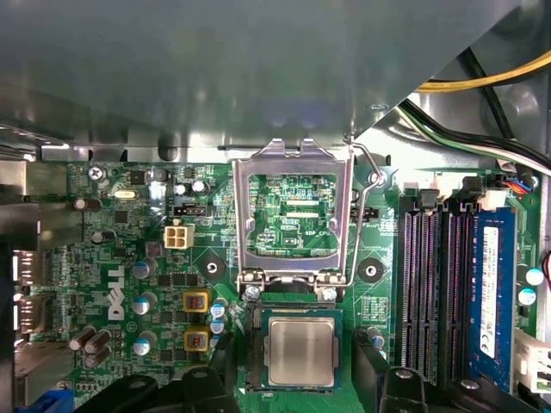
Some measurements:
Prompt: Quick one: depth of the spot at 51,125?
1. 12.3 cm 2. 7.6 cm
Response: 1.

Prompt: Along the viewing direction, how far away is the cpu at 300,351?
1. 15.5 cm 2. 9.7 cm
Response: 1.

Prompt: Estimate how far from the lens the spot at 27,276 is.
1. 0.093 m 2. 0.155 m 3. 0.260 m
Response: 2.

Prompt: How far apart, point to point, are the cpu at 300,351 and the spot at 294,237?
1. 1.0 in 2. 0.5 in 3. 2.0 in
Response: 3.

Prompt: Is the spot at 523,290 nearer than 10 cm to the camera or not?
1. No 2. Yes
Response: 1.

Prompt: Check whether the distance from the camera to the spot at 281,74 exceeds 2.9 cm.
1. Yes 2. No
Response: 1.

